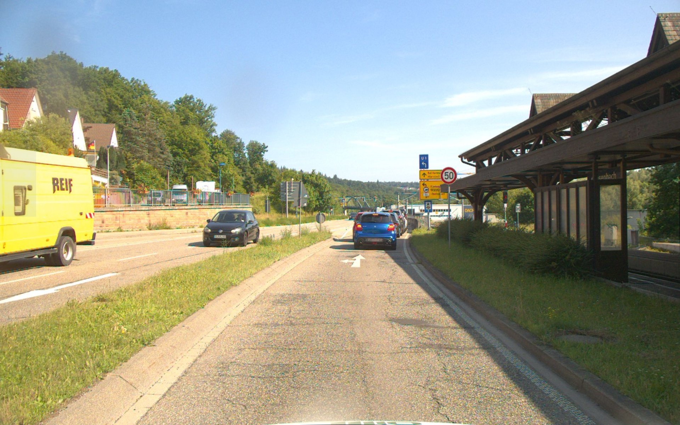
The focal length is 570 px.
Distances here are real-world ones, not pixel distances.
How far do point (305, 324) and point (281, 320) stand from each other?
1.58ft

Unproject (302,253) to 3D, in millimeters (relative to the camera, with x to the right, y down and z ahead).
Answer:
(-1395, 1393, 18676)

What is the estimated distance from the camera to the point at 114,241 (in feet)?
78.5

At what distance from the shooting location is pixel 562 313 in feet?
25.3

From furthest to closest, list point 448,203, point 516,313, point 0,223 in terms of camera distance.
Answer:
point 448,203
point 0,223
point 516,313

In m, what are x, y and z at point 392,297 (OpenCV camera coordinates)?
(0.81, 1.46, 9.88)

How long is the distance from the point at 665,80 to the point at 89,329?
12.4 metres

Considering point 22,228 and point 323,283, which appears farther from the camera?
point 22,228

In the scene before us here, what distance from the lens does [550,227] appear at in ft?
45.9

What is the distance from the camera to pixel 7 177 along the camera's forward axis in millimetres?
12315

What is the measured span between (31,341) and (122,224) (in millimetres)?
29203

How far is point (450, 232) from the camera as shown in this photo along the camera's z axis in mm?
25913

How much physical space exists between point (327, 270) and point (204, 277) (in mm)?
4478

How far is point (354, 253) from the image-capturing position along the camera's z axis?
2017cm

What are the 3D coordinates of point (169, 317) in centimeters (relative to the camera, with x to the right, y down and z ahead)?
(-207, 122, 673)

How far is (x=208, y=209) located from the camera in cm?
4331

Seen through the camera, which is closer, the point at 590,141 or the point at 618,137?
the point at 618,137

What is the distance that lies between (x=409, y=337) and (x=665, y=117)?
6001 millimetres

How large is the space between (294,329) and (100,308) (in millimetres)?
2415

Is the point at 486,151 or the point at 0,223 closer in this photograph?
the point at 0,223

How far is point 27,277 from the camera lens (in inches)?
461

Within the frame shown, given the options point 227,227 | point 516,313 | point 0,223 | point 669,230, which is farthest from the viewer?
point 669,230

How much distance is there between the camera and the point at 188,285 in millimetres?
9078
